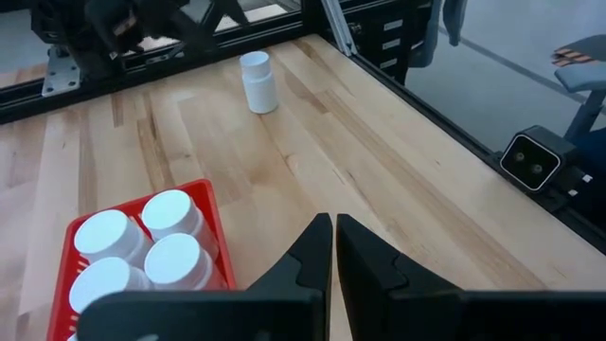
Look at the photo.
distance from camera to pixel column 559, row 13 - 2449 mm.
depth at pixel column 337, row 22 - 504 mm.
pixel column 201, row 107 distance from viewpoint - 431 mm.
